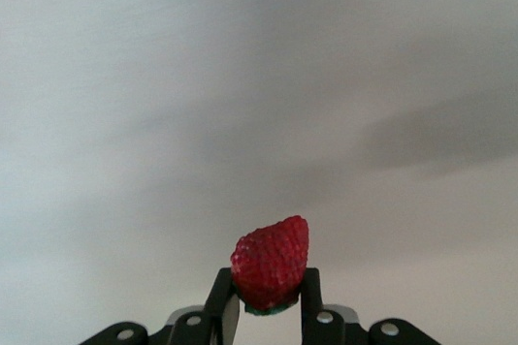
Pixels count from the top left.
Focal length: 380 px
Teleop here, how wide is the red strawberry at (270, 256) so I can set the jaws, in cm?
approx. 3.0 centimeters

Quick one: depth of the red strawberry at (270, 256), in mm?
approx. 142 millimeters

